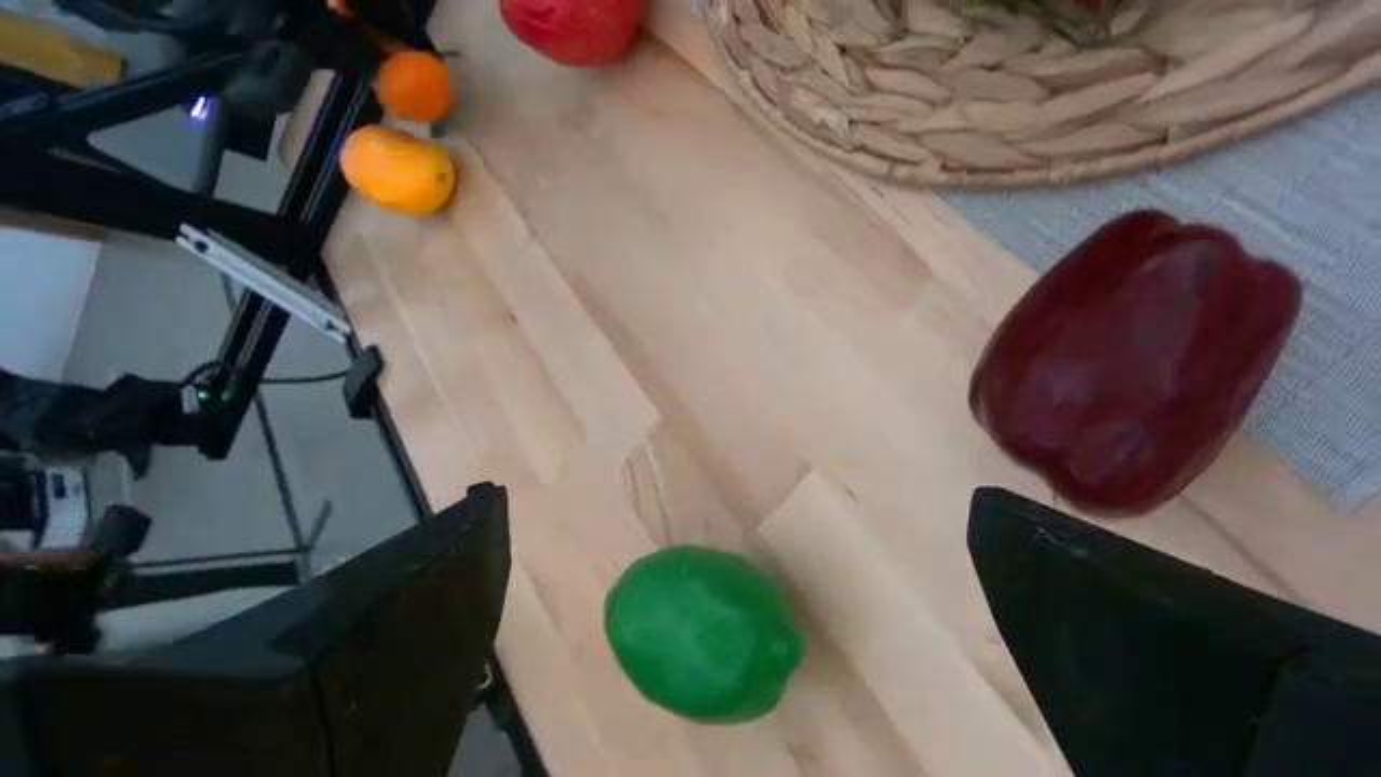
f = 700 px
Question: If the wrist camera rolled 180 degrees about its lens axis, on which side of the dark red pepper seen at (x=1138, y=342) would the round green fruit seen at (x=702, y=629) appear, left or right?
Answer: right

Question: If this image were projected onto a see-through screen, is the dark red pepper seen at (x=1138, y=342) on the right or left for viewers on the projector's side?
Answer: right

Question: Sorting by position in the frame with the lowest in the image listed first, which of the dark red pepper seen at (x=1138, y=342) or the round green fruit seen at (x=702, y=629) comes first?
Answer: the round green fruit

